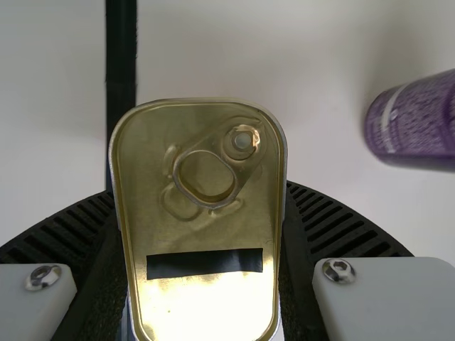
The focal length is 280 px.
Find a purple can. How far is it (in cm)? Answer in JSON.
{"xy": [416, 125], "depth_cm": 14.7}
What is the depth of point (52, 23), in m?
0.166
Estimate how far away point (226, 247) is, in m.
0.091
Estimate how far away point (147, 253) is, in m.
0.089
